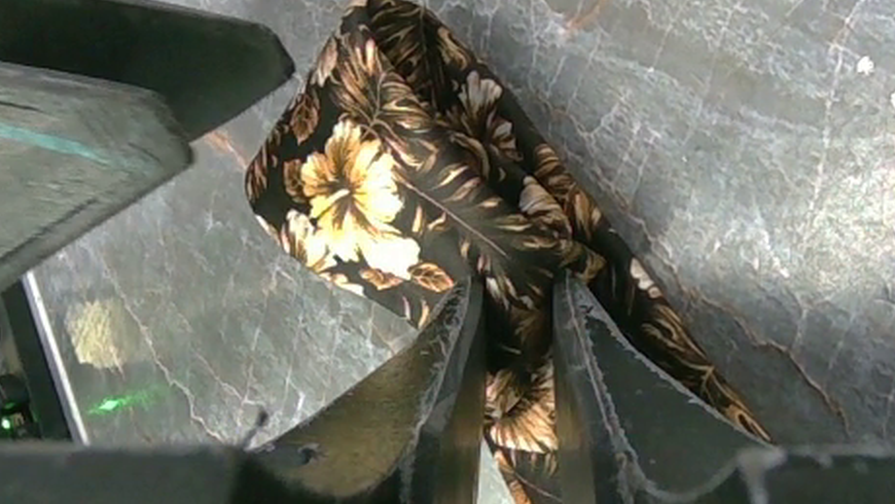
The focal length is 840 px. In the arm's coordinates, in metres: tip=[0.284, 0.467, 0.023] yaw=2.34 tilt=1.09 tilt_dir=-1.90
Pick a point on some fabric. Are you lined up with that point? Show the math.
Fabric: at (413, 191)
Going straight down, the gripper lands at: (566, 292)
Offset right in the picture: about -0.008 m
Offset up in the picture: about 0.019 m
Picture right, in the arm's axes = (cos(yaw), sin(yaw)) = (cos(2.34), sin(2.34)) = (-0.696, 0.718)
Picture up, in the arm's axes = (-sin(yaw), cos(yaw)) = (-0.718, -0.696)
Move = offset right * picture right + offset up * picture up = -0.008 * (-0.696, 0.718) + 0.019 * (-0.718, -0.696) = (-0.008, -0.019) m
Goal = tip + move = (0.284, 0.467) + (-0.008, -0.019) = (0.276, 0.448) m
Distance to move = sqrt((-0.008)^2 + (-0.019)^2) = 0.021 m
Lined up (within 0.02 m)? 0.021 >= 0.02, so no
